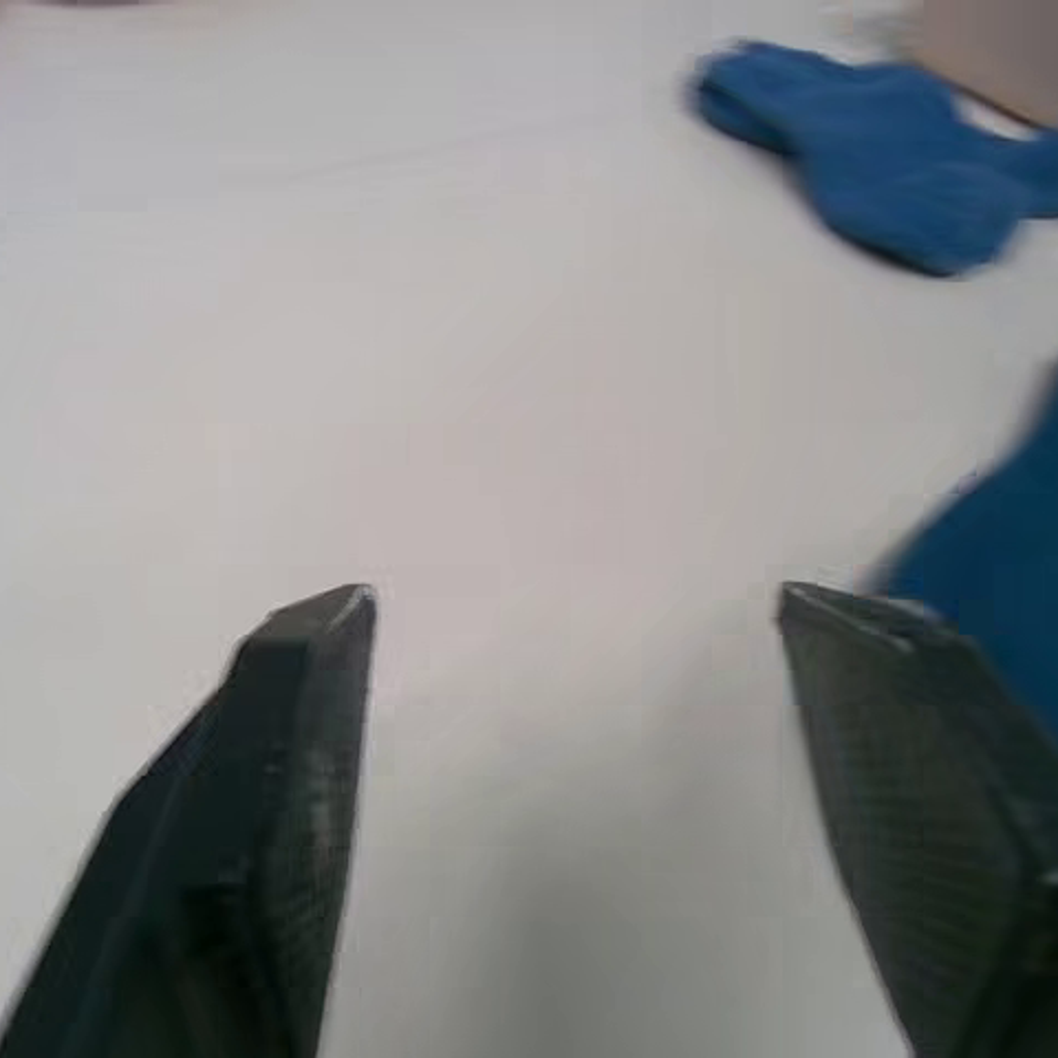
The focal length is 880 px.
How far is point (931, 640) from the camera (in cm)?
7.4
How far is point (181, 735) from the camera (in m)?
0.068
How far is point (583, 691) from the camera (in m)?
0.133
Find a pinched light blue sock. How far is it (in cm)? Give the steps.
Position in the image: (909, 181)
Edge pixels: (701, 75), (1025, 215)
Apparent size = sqrt((1025 - 701)^2 + (215 - 75)^2) = 353 px
Real size ≈ 14.2 cm
Distance from the camera = focal length * real size / apparent size = 880 * 14.2 / 353 = 35.4 cm
